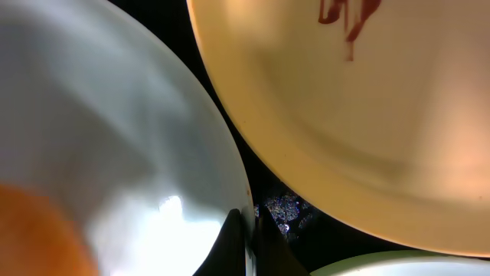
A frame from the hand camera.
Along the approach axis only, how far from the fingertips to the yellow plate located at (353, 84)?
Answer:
0.011m.
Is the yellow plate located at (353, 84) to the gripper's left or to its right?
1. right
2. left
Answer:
1
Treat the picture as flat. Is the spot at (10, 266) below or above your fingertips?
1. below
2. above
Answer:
1
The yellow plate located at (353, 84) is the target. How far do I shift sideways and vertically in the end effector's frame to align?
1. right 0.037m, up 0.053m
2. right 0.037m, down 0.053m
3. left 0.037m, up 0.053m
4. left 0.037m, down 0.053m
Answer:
1
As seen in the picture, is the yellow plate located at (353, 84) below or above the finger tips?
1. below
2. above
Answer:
2
